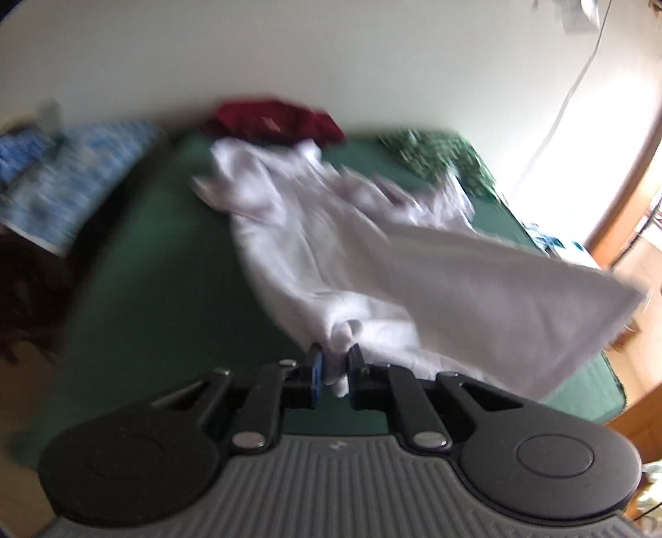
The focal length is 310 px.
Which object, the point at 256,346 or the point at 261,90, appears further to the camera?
the point at 261,90

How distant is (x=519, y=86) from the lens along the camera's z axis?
67.9cm

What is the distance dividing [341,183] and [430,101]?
0.47m

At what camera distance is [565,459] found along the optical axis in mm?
44

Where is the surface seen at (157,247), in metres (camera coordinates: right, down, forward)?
(-0.222, -0.035, 0.329)

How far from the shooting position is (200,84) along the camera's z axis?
610 millimetres

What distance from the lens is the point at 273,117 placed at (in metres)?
0.59

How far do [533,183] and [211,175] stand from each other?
1046mm

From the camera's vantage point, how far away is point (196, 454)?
2.03 inches

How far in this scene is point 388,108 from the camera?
729 millimetres

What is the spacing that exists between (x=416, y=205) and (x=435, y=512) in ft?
1.57

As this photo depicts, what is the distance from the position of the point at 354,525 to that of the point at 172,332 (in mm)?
274

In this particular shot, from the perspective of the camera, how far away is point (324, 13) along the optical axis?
0.53 m

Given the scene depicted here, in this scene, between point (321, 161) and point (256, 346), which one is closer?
point (256, 346)

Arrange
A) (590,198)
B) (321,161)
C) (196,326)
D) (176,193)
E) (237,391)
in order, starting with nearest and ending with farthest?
1. (237,391)
2. (196,326)
3. (176,193)
4. (321,161)
5. (590,198)

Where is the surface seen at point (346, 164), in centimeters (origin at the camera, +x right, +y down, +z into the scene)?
(1.4, -23.4, 61.9)

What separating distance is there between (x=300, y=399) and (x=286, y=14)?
0.79 metres

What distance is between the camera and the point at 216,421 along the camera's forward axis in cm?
7.2

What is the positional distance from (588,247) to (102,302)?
1787mm

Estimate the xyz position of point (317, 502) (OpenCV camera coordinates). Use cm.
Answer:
(-0.4, 4.0, 4.4)

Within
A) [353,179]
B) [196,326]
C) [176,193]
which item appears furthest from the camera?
[353,179]

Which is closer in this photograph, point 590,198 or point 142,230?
point 142,230

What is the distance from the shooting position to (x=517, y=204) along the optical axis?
1.00 meters
